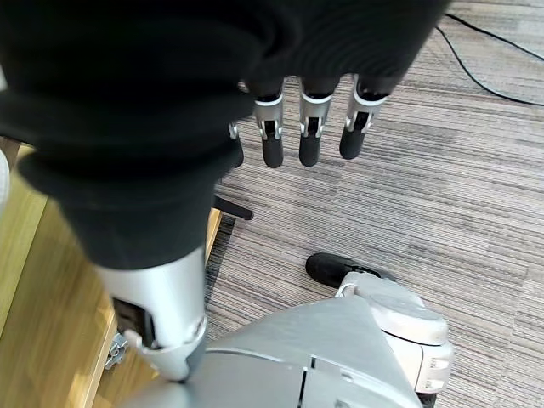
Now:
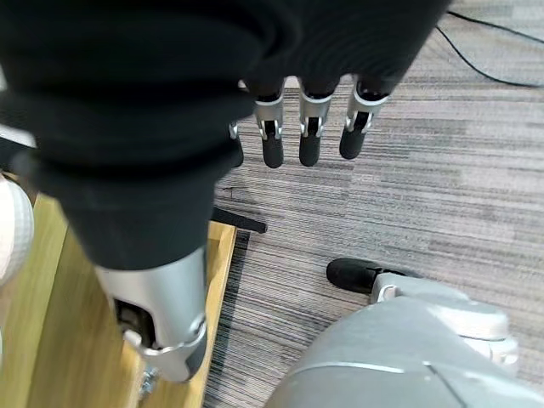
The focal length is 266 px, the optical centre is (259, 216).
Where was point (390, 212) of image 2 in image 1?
[374, 213]
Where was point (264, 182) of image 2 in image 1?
[255, 169]
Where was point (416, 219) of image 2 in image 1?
[397, 222]
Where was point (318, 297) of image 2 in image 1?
[295, 288]
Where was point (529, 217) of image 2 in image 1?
[505, 231]
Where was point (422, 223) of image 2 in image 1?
[403, 226]
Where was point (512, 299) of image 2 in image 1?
[478, 308]
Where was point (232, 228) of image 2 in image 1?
[217, 211]
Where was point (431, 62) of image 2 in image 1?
[432, 67]
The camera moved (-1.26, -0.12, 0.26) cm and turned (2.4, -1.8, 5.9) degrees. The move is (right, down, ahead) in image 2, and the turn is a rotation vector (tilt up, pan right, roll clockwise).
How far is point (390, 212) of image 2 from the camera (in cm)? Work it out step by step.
Same point in image 1: (374, 213)
Lens distortion: small
With the camera's turn undone = (374, 213) rotated by (-2.4, 1.8, -5.9) degrees = (384, 212)
Disparity in x = 384 − 390 = -6 px, too small to triangulate
Estimated depth ≈ 55.9 cm
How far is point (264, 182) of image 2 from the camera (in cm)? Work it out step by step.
Same point in image 1: (255, 169)
Lens distortion: small
With the camera's turn undone = (255, 169) rotated by (-2.4, 1.8, -5.9) degrees = (259, 181)
Disparity in x = 259 − 264 = -5 px, too small to triangulate
Estimated depth ≈ 67.6 cm
